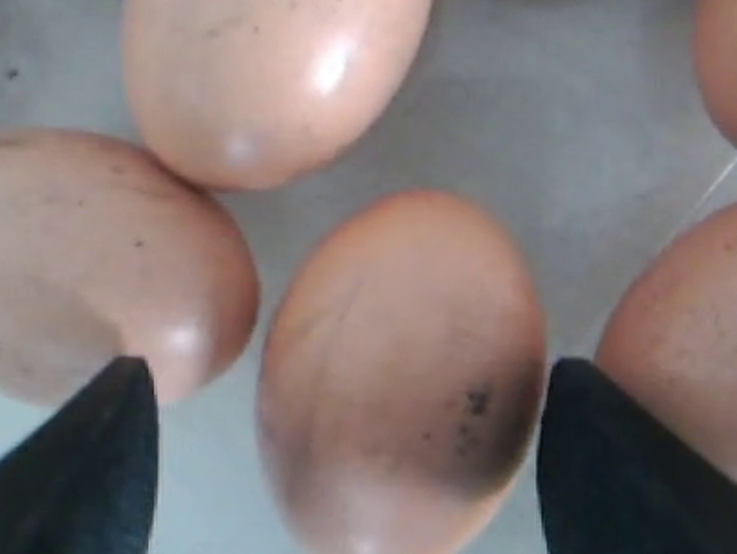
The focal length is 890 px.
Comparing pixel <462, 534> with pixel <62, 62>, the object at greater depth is pixel <62, 62>.
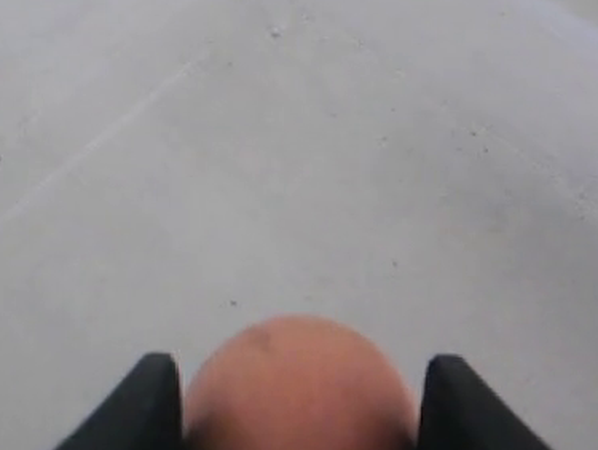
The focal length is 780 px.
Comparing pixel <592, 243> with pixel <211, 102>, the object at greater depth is pixel <211, 102>.
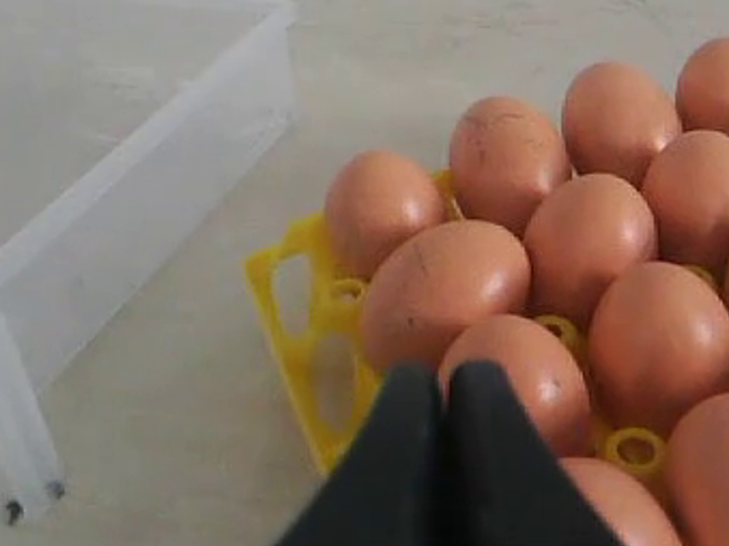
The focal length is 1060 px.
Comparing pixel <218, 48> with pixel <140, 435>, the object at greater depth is pixel <218, 48>.
